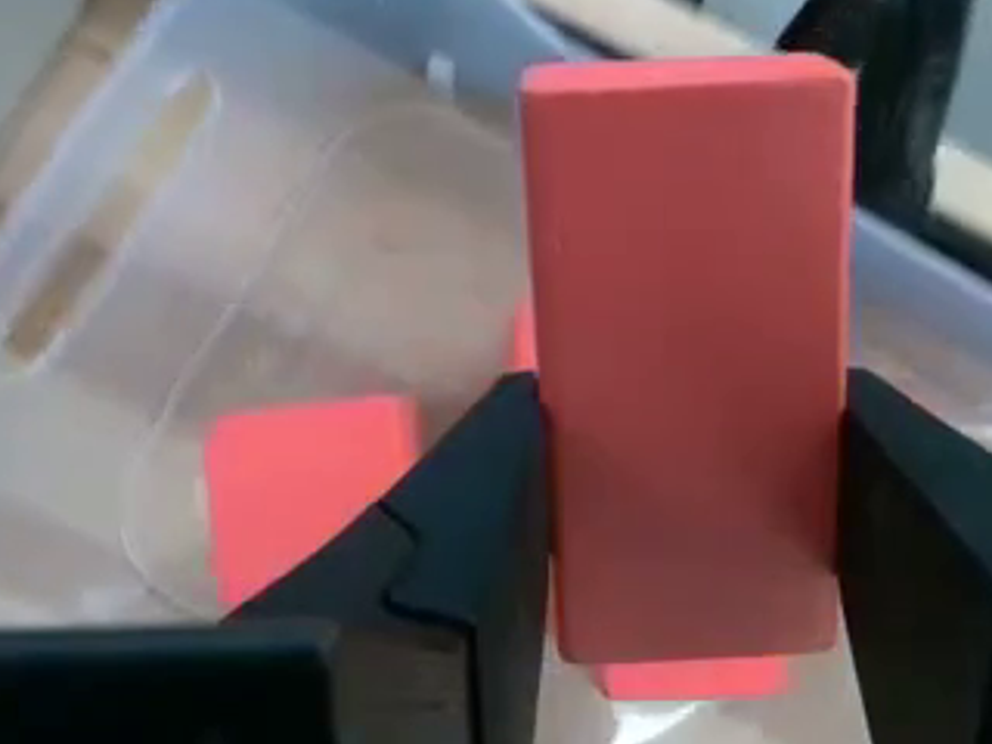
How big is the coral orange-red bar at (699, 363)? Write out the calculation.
Physical size ≈ 5.8 cm
Endpoints: (685, 59), (714, 660)
Size in pixels = √((714 − 685)² + (660 − 59)²) = 602 px
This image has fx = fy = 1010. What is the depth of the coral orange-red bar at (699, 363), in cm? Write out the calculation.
Distance from the camera = focal length × physical size ÷ size in pixels = 1010 × 5.8 ÷ 602 = 9.7 cm
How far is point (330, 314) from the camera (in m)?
0.223
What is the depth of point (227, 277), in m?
0.222
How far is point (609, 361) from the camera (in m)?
0.091
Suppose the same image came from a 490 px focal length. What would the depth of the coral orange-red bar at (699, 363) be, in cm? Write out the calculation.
Distance from the camera = focal length × physical size ÷ size in pixels = 490 × 5.8 ÷ 602 = 4.7 cm
